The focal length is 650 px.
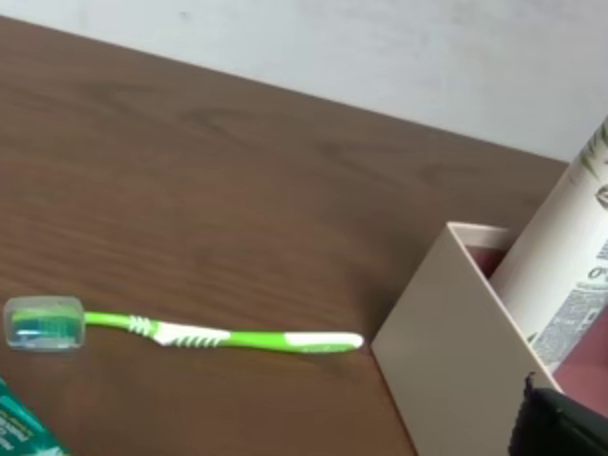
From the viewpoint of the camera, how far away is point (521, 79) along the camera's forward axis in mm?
661

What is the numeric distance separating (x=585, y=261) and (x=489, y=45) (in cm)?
38.5

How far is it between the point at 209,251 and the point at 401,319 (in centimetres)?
12.0

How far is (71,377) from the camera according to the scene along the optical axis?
288mm

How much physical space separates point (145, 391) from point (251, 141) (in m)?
0.27

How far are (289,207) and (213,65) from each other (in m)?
0.21

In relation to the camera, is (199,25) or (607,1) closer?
(199,25)

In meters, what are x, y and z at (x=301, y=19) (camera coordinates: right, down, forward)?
(-0.004, -0.190, 0.590)

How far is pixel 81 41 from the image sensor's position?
560 millimetres

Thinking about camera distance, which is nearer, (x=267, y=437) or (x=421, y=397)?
(x=267, y=437)

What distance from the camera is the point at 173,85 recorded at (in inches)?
21.82

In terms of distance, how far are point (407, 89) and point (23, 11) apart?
370mm

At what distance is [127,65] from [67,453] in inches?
15.48

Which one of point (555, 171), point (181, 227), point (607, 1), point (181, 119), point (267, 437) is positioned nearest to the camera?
point (267, 437)

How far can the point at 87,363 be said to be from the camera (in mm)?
297

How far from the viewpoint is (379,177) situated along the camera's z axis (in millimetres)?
555

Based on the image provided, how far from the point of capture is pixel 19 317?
0.29 m

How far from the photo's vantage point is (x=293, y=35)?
0.60 metres

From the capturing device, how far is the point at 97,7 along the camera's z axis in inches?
21.82

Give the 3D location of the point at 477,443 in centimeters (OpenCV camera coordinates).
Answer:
(7.5, 9.5, 31.0)

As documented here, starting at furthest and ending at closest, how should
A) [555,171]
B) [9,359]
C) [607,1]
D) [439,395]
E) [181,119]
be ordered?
[555,171]
[607,1]
[181,119]
[439,395]
[9,359]

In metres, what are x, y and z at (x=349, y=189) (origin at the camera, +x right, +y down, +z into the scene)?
(0.032, -0.031, 0.519)
